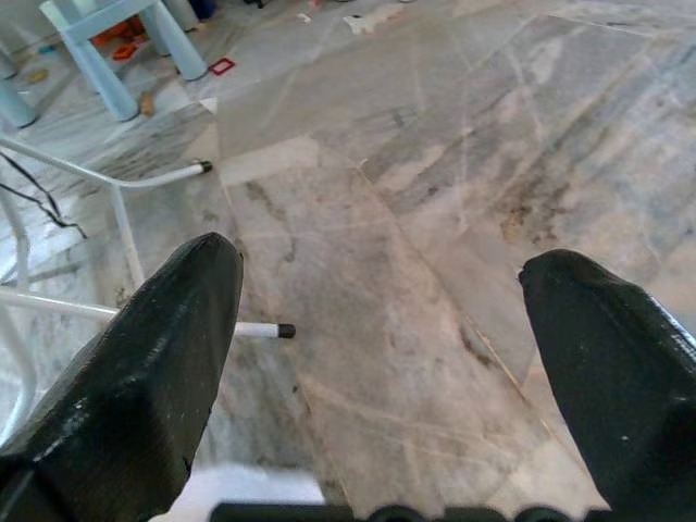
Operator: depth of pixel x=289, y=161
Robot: ~108.6 centimeters
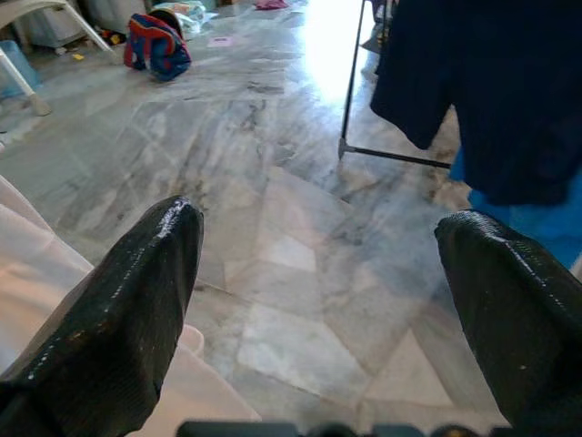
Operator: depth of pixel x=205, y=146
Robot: ~133.6 centimeters
